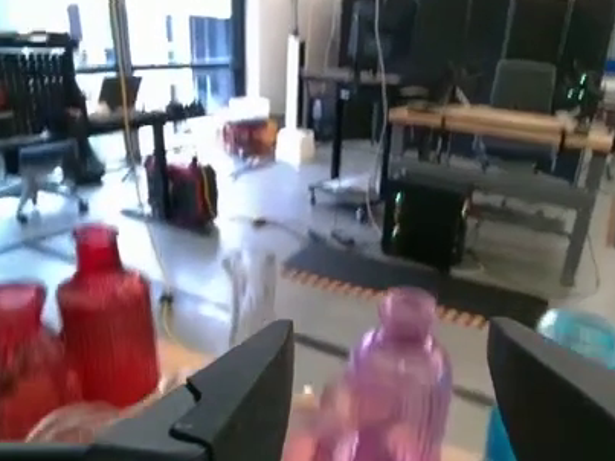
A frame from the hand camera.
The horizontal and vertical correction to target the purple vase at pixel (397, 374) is one centimetre to the right and nine centimetres down.
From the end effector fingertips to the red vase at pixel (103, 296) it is twenty-seven centimetres.
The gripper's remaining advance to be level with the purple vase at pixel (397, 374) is twelve centimetres.
